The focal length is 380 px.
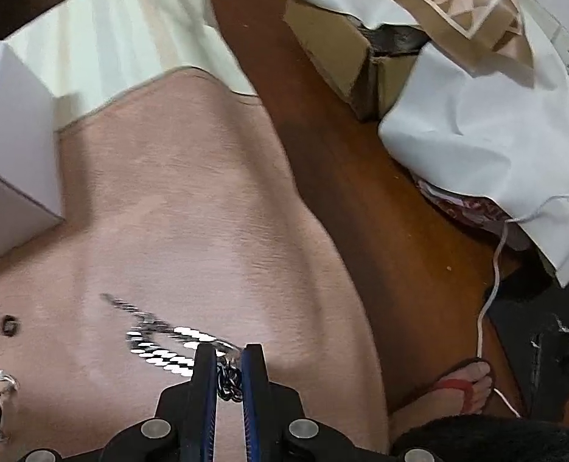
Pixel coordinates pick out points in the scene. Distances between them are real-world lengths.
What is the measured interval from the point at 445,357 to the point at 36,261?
57.0 centimetres

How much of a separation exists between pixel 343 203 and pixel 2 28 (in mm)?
1651

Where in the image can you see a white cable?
(496, 274)

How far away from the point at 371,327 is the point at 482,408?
23.6cm

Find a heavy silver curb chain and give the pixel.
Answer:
(164, 342)

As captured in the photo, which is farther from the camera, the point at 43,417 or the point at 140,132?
the point at 140,132

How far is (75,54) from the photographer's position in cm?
25.4

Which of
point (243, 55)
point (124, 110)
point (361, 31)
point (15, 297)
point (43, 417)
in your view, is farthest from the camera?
point (243, 55)

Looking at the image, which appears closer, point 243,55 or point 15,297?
point 15,297

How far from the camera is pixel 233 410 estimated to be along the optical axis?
0.498ft

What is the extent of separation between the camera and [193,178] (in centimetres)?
19.4

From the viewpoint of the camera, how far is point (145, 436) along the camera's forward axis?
6.6cm

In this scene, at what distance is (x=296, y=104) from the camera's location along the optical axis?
749 mm

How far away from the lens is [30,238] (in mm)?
192

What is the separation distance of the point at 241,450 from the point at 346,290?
93 mm

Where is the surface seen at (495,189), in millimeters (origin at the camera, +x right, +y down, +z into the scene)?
(282, -58, 442)

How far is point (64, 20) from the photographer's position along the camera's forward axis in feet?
0.924

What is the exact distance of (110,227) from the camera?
7.46 inches

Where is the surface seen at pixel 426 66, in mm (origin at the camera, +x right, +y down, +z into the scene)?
(229, -257, 519)
